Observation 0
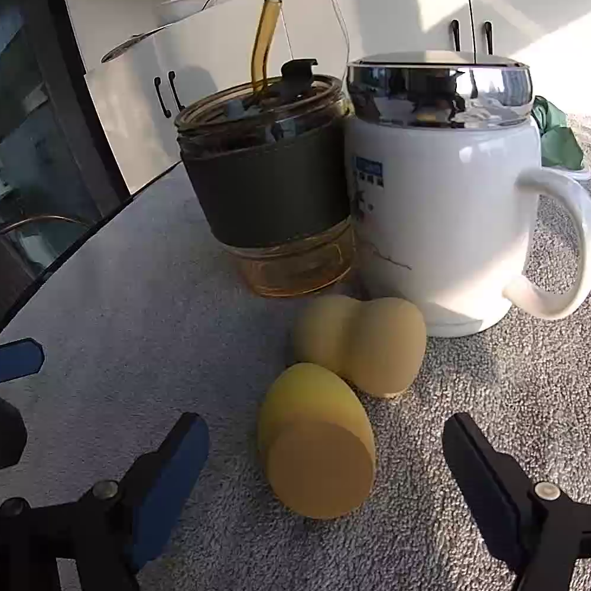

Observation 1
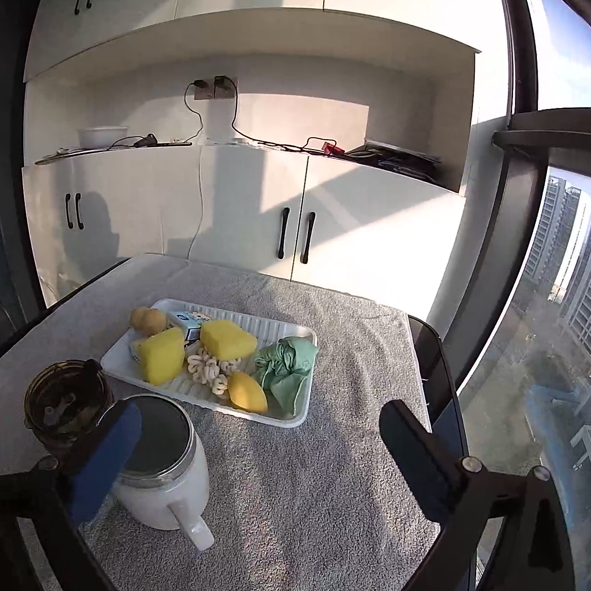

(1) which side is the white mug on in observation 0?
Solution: Right.
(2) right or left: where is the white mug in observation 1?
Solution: Left.
